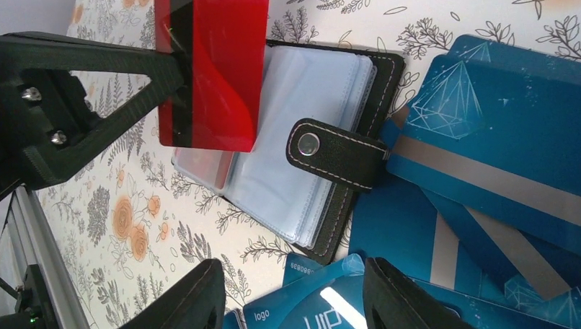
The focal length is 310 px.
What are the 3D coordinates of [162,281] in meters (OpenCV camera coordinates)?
(-0.099, 0.090, 0.239)

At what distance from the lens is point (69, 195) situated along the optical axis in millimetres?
390

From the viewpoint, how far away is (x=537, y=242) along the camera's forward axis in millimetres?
102

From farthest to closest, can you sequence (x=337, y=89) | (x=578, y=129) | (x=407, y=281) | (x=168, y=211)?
(x=168, y=211) → (x=337, y=89) → (x=578, y=129) → (x=407, y=281)

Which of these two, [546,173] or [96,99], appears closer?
[546,173]

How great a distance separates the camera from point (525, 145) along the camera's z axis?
0.353ft

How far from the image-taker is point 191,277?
78 millimetres

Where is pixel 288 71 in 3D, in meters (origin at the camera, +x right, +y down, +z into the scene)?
(-0.001, -0.051, 0.168)

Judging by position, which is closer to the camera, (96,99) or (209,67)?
(209,67)

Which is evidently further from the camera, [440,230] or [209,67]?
[209,67]

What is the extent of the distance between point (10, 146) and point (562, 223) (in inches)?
8.63

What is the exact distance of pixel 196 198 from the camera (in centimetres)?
22.5

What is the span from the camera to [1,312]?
0.491 metres

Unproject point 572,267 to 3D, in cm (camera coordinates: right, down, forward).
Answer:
(8.9, 3.2, 9.7)

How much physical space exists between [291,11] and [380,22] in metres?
0.063

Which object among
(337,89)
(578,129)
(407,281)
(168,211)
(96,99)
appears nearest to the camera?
(407,281)

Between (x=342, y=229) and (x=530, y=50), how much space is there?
101 millimetres

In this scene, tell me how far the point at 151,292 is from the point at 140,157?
11.8cm

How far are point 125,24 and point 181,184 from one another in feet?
0.740

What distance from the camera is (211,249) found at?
8.18 inches

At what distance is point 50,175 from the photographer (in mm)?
144

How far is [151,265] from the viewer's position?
0.828ft

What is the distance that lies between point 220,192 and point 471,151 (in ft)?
0.444
